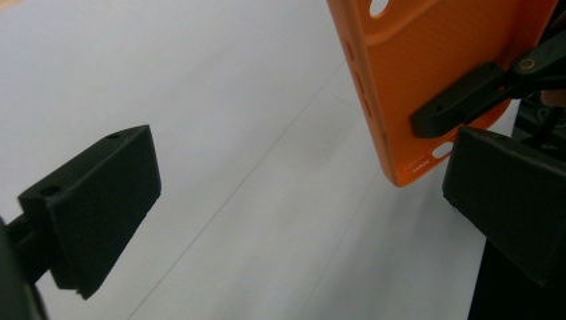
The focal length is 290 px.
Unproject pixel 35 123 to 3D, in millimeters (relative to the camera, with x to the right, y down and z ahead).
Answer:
(-203, -30, 235)

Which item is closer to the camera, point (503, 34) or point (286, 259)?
point (503, 34)

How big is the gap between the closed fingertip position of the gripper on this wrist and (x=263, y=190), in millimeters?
138

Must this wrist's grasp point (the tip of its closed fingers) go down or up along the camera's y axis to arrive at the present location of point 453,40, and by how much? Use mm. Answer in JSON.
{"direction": "up", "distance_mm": 41}

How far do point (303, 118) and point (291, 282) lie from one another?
0.15 m

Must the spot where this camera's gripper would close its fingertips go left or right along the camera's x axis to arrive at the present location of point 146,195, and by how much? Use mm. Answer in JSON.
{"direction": "left", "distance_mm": 44}

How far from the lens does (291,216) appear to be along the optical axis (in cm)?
23.4

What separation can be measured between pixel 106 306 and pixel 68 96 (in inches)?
7.10

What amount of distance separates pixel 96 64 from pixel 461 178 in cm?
31.3

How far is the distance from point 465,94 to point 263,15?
0.28 metres

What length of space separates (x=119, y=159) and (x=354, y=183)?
21.5 centimetres

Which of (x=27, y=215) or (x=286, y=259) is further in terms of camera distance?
(x=286, y=259)

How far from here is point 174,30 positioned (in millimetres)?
311

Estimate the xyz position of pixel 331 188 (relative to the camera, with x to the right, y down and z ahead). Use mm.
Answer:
(42, 25, 252)

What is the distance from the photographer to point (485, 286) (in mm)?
239

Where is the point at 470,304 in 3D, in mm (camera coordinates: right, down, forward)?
(148, 114, 227)

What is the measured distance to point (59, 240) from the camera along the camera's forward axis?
54mm

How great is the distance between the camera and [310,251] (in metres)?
0.22

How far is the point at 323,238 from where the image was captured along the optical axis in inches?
9.05

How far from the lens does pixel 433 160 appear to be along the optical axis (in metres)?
0.17

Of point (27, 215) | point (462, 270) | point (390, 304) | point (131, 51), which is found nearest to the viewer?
point (27, 215)

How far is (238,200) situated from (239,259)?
0.04 m

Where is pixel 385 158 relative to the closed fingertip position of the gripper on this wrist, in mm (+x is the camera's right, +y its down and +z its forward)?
(44, 4, 30)

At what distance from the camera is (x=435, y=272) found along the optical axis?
0.761ft

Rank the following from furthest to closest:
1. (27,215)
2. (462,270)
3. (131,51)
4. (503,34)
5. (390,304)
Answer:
(131,51), (462,270), (390,304), (503,34), (27,215)

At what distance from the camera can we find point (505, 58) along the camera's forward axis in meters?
0.13

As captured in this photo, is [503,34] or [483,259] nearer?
[503,34]
